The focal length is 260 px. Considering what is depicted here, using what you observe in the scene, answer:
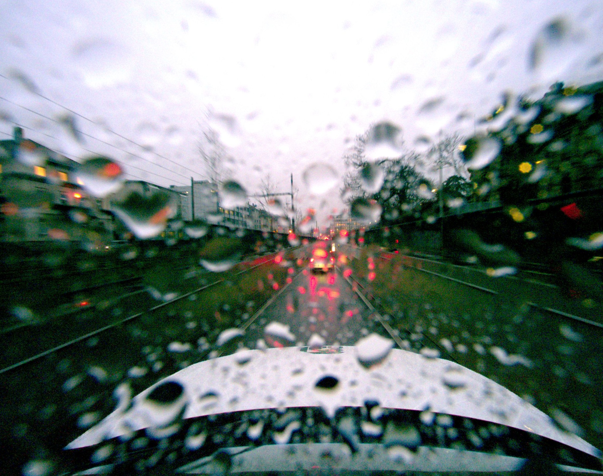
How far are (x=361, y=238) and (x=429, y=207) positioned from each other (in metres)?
7.83

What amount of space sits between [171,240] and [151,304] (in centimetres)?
126

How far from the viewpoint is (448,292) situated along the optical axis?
5143 millimetres

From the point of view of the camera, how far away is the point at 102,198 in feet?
153

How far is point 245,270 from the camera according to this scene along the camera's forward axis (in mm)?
7837

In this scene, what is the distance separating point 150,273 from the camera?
157 inches

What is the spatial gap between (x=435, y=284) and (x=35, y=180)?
49.0 meters

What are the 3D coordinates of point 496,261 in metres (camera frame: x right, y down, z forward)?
(3.11, 0.37, 3.99)

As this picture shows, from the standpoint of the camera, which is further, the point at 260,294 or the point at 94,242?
the point at 260,294

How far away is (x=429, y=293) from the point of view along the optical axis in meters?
6.11

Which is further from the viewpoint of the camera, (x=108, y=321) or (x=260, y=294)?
(x=260, y=294)

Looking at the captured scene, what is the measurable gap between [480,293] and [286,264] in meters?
13.1

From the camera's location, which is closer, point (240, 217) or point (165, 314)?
point (165, 314)

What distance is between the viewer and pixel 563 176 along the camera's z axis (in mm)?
36561

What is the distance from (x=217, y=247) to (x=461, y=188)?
38754 mm

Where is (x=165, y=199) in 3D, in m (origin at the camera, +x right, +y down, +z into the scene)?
(-31.41, -8.85, 63.90)

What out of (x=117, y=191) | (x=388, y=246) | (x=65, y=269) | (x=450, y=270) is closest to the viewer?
(x=65, y=269)

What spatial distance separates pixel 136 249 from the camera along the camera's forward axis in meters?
3.74

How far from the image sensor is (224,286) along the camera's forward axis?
6213mm

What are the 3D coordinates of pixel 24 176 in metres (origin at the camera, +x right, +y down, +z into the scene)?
(-34.15, -7.43, 35.24)

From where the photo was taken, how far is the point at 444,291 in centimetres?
530

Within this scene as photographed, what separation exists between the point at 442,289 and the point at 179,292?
16.6 feet

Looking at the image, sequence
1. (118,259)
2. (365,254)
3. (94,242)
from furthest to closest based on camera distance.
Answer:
1. (365,254)
2. (118,259)
3. (94,242)
